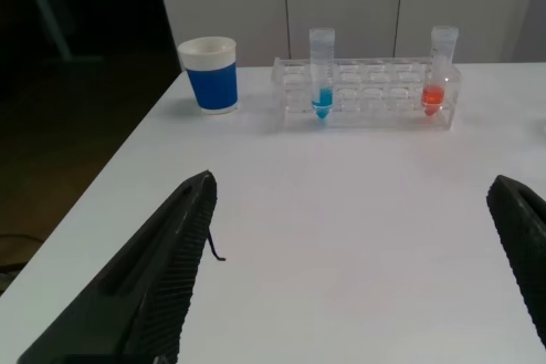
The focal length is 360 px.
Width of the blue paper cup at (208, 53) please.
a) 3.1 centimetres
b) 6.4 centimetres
b

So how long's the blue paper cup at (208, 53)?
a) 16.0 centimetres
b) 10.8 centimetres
b

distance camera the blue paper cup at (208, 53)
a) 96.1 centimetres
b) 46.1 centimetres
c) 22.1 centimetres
b

